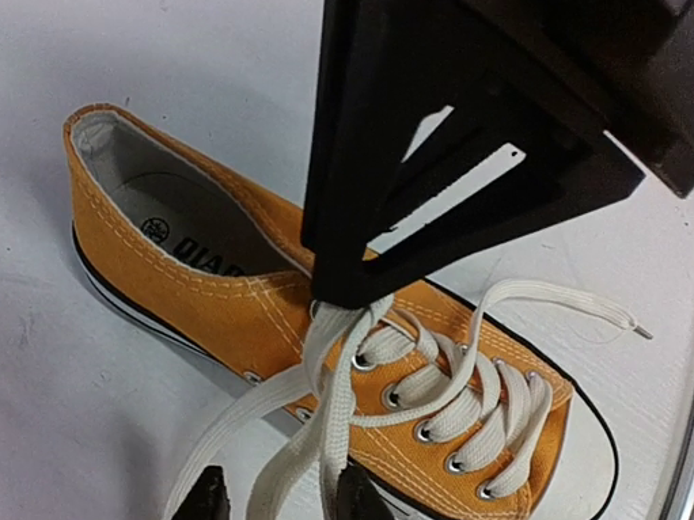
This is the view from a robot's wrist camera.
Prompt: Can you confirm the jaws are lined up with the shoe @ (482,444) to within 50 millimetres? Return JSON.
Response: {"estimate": false}

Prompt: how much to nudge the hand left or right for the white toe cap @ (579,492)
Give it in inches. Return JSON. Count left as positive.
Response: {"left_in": -4.2}

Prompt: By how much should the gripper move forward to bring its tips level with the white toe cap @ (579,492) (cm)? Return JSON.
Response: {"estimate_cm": 1.7}

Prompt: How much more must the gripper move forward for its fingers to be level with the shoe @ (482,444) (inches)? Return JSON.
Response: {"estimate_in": 1.0}

